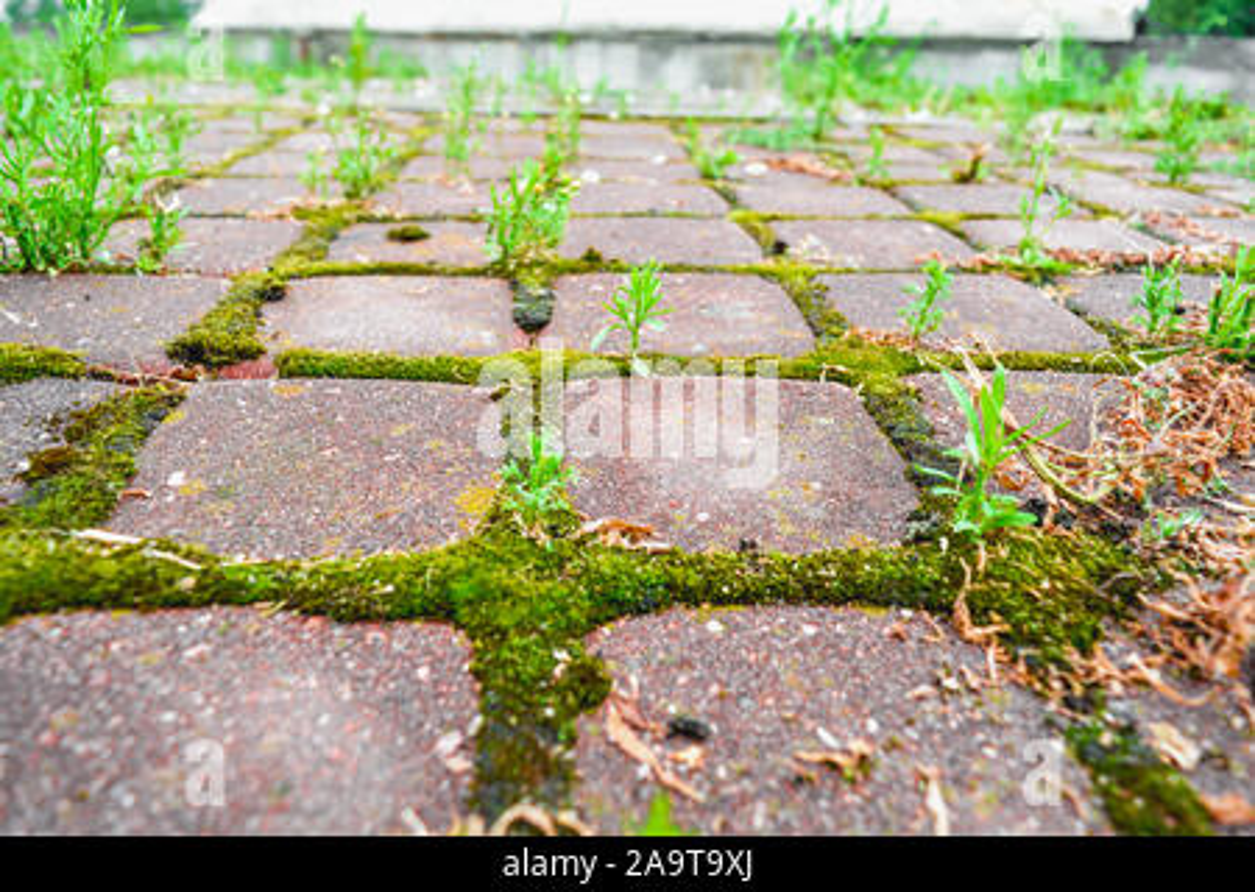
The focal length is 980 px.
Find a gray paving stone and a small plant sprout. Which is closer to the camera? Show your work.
Gray paving stone: at (821, 714), depth ≈ 19.5 cm
Small plant sprout: at (985, 458), depth ≈ 23.5 cm
Comparison: 19.5 < 23.5
Closer to the camera: gray paving stone
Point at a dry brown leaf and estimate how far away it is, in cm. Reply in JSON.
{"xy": [642, 751], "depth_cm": 18.5}
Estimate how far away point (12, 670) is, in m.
0.190
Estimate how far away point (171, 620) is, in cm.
20.7
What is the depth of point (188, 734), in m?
0.182
